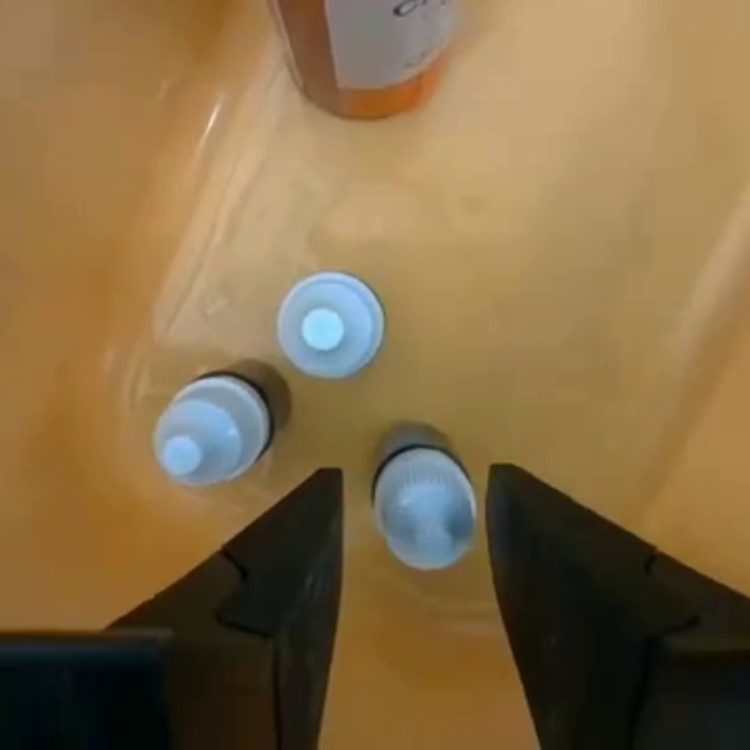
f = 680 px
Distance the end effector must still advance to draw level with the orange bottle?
1.7 cm
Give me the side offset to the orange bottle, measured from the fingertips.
Left 0.9 cm
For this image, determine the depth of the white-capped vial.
10.5 cm
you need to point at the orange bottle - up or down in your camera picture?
Up
